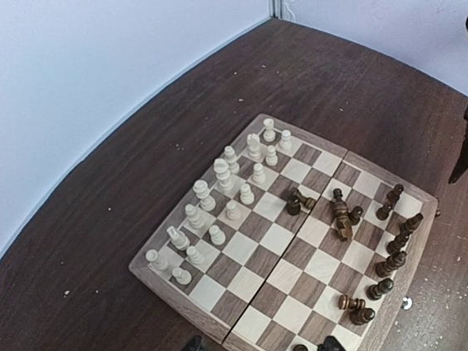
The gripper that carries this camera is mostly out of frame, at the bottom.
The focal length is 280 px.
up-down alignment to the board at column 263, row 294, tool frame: Down: 112 mm.
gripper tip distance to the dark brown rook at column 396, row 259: 192 mm.
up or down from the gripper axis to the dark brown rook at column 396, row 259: Down.
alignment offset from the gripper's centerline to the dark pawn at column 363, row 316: Right: 96 mm; down: 108 mm.
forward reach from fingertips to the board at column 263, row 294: 153 mm.
